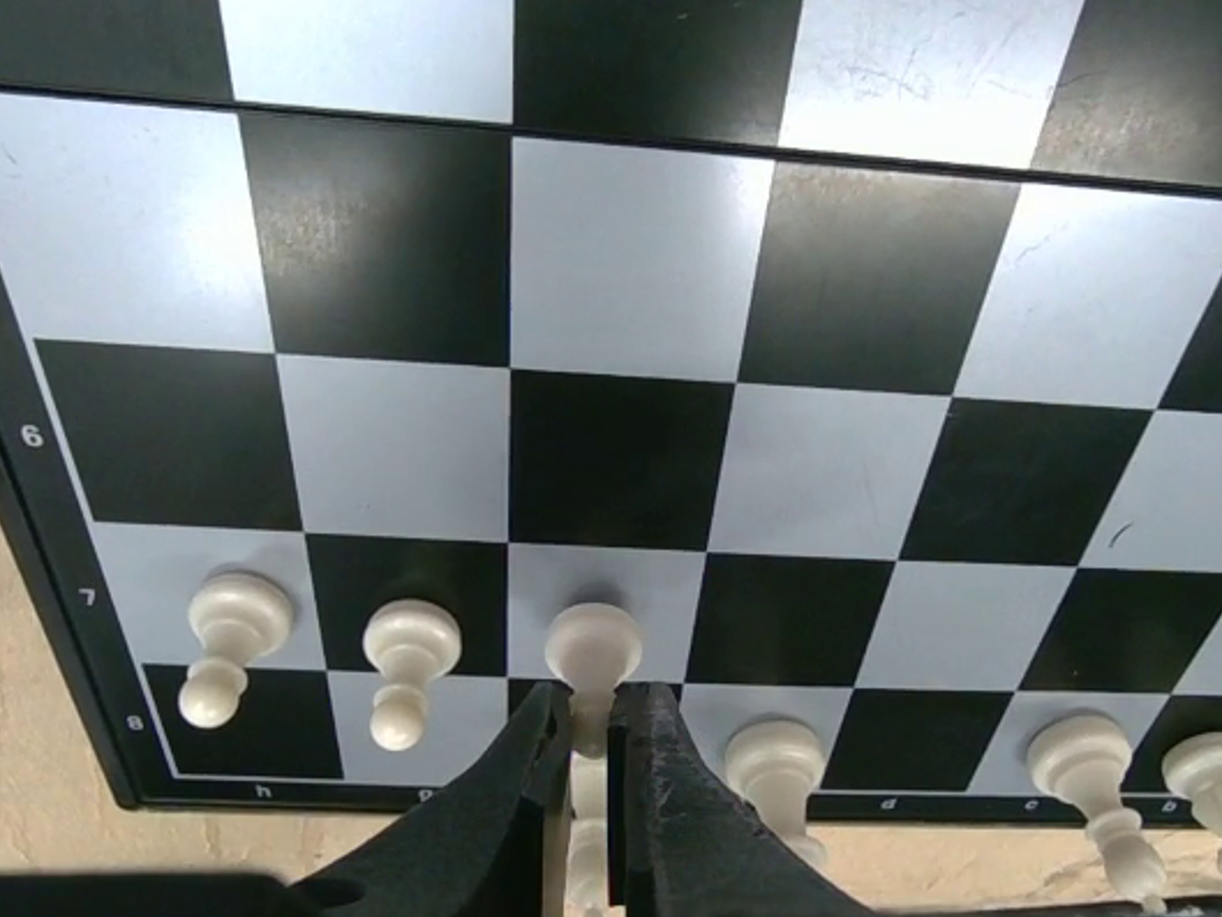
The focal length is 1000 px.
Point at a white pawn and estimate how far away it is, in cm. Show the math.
Pixel: (241, 608)
Edge pixels: (178, 704), (266, 580)
Size in pixels = √((266 - 178)² + (704 - 580)²) = 152 px
True size ≈ 2.3 cm
Distance = focal length · true size / size in pixels = 1000 · 2.3 / 152 = 15.1 cm
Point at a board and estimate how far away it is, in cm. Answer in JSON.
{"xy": [1091, 405], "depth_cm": 14.5}
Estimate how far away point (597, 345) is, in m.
0.135
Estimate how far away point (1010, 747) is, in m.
0.197
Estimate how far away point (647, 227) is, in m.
0.124
